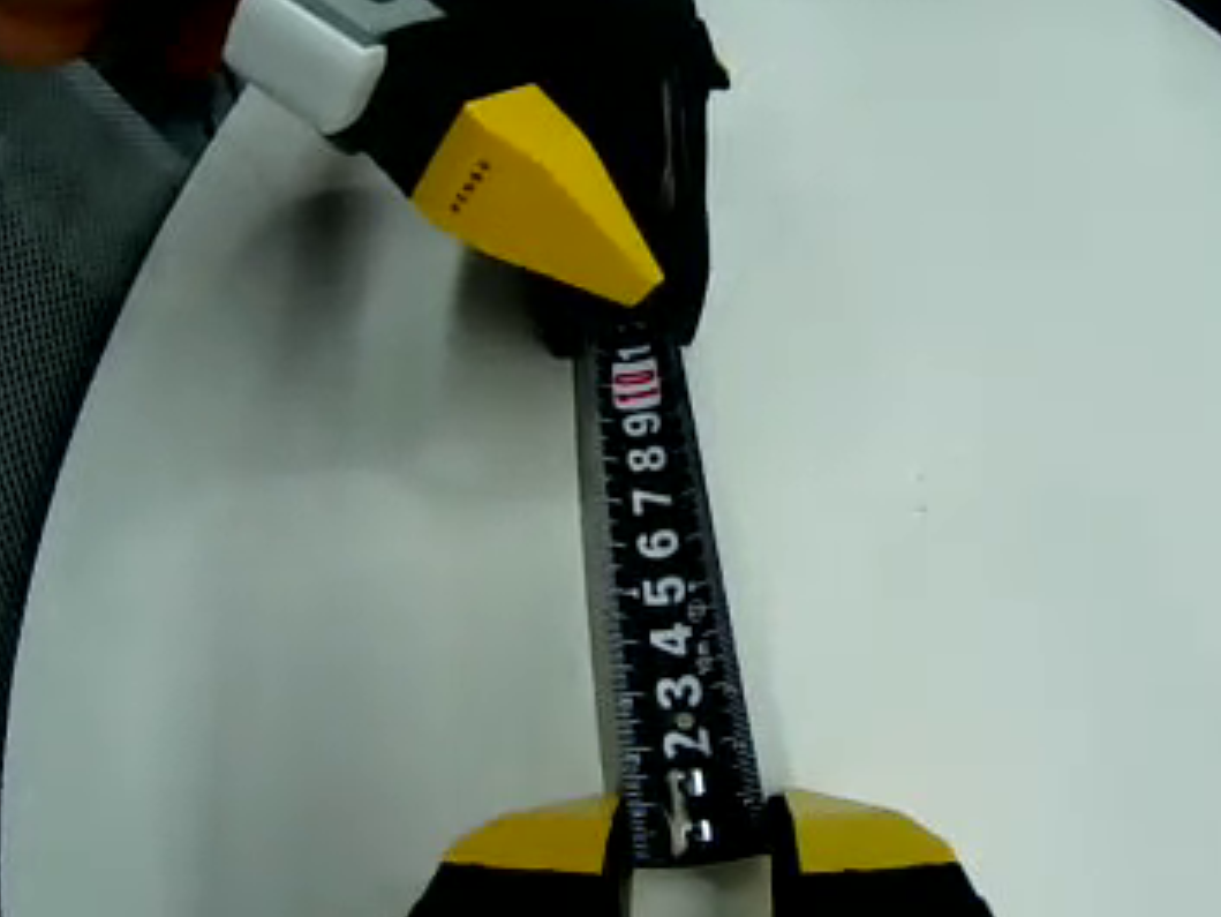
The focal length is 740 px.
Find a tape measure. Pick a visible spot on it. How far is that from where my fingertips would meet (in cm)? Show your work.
Where the fingertips would meet: pixel (700, 789), depth ≈ 12.5 cm
Tape measure: pixel (669, 683), depth ≈ 12.5 cm
Forward = object depth - fingertip depth = 12.5 - 12.5 = 0.0 cm
Right of the fingertips ≈ -0.6 cm
Down from the fingertips ≈ -2.1 cm
Total distance = sqrt(forward^2 + right^2 + down^2) = sqrt(0.0^2 + (-0.6)^2 + (-2.1)^2) = 2.2 cm
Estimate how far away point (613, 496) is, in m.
0.14
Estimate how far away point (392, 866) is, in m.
0.12
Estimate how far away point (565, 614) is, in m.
0.15
